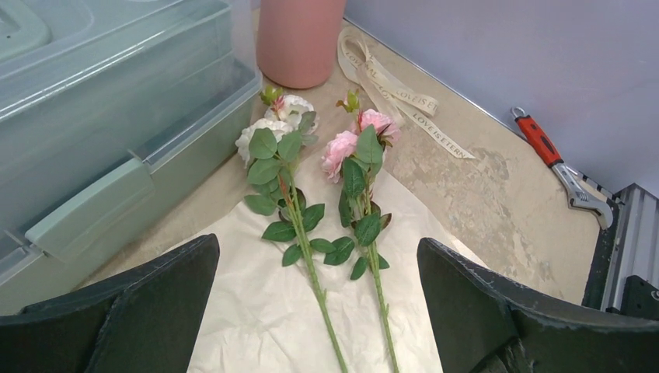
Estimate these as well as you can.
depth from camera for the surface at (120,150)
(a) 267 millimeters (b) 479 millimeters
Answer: (a)
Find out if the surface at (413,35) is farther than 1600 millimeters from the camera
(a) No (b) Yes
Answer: (a)
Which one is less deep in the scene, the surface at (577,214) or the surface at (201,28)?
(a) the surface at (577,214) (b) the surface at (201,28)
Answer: (b)
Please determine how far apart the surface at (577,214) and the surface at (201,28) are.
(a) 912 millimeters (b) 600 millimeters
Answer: (b)
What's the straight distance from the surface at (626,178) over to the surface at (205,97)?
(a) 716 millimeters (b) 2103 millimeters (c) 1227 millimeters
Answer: (a)
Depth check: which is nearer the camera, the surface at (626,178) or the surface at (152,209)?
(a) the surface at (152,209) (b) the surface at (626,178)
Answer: (a)
